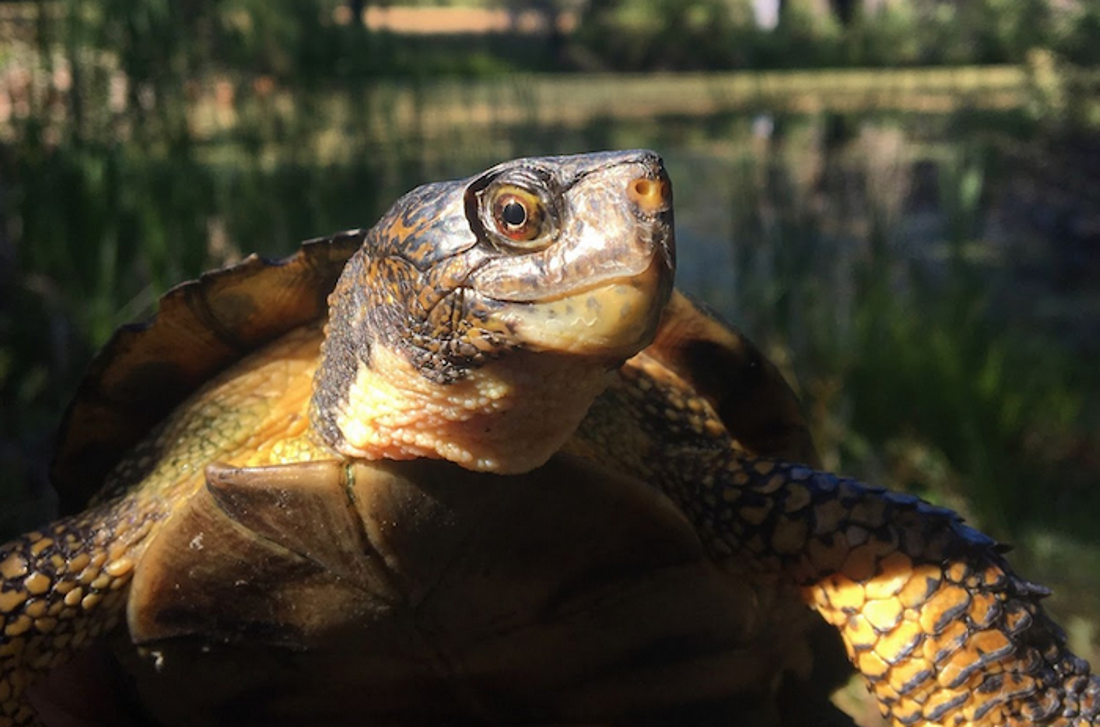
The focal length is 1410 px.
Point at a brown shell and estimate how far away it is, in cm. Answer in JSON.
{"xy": [297, 300], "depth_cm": 22.5}
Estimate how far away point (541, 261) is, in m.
0.157
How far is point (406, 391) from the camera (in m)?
0.173
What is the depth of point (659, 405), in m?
0.238
